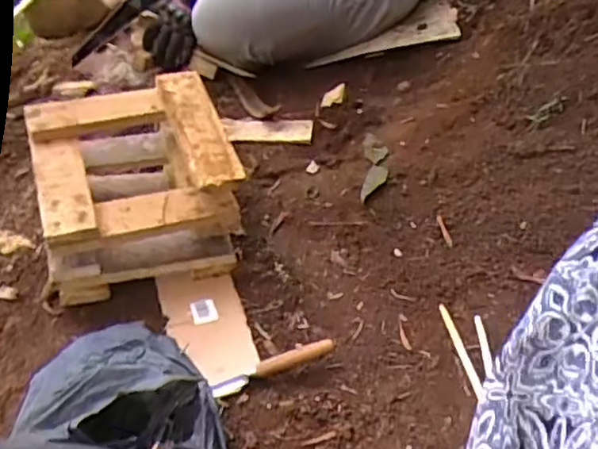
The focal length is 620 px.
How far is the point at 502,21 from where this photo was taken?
127.5 centimetres

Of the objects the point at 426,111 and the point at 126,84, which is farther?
the point at 126,84

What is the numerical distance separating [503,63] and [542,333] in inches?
42.38

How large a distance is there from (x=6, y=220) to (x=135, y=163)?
258 millimetres

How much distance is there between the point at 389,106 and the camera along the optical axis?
1.26 metres

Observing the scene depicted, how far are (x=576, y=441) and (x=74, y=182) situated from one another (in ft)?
2.56

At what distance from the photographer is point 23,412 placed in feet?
2.29

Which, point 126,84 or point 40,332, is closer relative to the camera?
point 40,332

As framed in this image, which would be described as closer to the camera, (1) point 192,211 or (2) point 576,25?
(1) point 192,211

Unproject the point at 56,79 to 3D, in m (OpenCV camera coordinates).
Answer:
(-0.601, -0.359, 1.543)

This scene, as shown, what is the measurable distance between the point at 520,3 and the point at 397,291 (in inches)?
30.03

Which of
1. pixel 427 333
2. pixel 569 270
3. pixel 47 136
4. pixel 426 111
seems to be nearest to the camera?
pixel 569 270

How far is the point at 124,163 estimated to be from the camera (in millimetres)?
1026

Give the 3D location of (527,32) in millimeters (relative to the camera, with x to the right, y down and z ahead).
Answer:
(429, -361, 1165)

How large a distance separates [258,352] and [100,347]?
194 millimetres

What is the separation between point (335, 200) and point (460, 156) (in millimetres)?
220

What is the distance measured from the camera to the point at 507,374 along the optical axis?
0.18 metres

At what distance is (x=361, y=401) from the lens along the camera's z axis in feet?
2.35

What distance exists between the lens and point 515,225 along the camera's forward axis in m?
0.90

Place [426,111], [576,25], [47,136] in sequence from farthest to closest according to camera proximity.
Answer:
[426,111] → [576,25] → [47,136]

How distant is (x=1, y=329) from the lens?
0.86 metres

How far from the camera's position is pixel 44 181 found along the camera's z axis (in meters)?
0.83

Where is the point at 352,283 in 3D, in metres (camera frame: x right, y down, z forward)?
(0.076, 0.084, 0.883)
